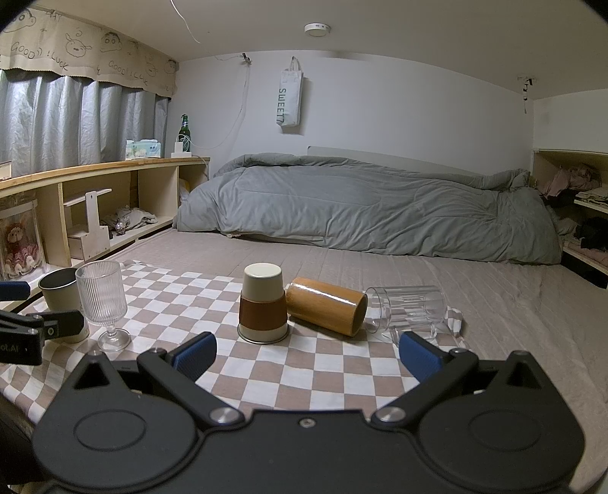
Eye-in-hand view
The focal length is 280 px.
Can you tell how far the spot at x=113, y=106 is from the camera? Answer in a sentence.

The spot at x=113, y=106 appears at a camera distance of 36.2 inches.

how far is it the spot at x=402, y=37 to the spot at x=296, y=156
Answer in a sentence.

Going straight from the spot at x=402, y=37 to the spot at x=296, y=156 covers 31.7 inches.

Tell me the distance between the camera and the spot at x=209, y=157. Answer in a sentence.

From the viewpoint of this photo, the spot at x=209, y=157 is 56.9 inches away.

Check if the spot at x=111, y=268 is closer to camera than the spot at x=83, y=236. Reply YES or NO.

YES

Could you estimate how far the spot at x=402, y=37 is from the camera? Answer in a sentence.

The camera sees the spot at x=402, y=37 at a depth of 36.8 inches.

